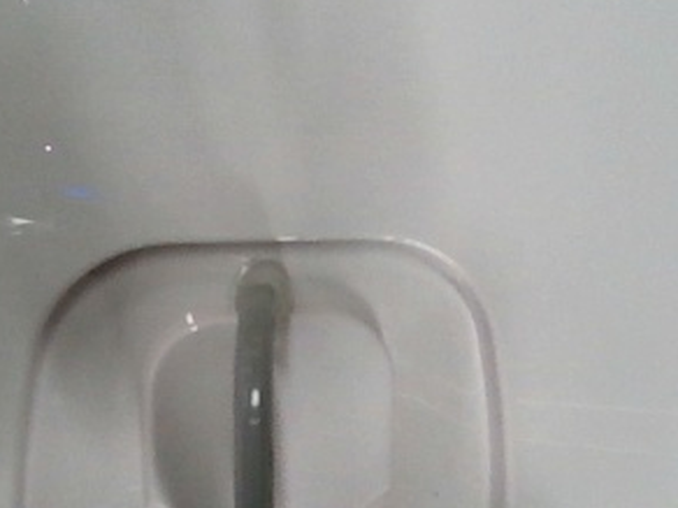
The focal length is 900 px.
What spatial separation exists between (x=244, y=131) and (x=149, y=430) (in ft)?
0.213

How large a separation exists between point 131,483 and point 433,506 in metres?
0.068

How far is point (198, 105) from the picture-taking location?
0.180 meters

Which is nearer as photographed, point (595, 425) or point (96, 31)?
point (96, 31)

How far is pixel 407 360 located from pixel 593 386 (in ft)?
0.143

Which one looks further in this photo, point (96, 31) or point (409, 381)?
point (409, 381)

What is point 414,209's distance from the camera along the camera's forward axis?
7.65 inches

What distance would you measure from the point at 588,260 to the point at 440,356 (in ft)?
0.129

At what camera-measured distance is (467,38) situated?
0.188m

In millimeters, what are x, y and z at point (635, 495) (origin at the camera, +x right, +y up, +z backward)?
(69, -57, -209)

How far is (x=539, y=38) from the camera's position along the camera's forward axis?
0.626 feet

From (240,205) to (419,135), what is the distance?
0.132 ft

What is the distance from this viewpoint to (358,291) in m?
0.196

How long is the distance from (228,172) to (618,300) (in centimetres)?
9.2

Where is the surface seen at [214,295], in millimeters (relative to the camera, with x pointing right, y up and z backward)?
(-26, -9, -187)

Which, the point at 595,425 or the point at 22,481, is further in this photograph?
the point at 595,425

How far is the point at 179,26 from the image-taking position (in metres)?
0.177

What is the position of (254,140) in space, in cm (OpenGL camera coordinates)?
(-1.7, 2.3, -18.4)

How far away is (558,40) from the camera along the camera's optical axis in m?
0.192

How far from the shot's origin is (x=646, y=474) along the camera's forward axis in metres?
0.209

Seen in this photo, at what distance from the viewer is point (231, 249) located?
0.617ft
